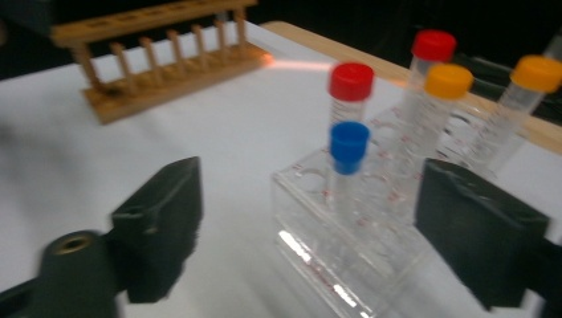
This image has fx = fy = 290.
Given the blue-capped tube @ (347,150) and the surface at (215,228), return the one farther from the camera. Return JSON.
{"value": "surface at (215,228)"}
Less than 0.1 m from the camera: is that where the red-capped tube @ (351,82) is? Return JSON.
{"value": false}
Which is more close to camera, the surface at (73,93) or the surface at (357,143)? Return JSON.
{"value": "surface at (357,143)"}
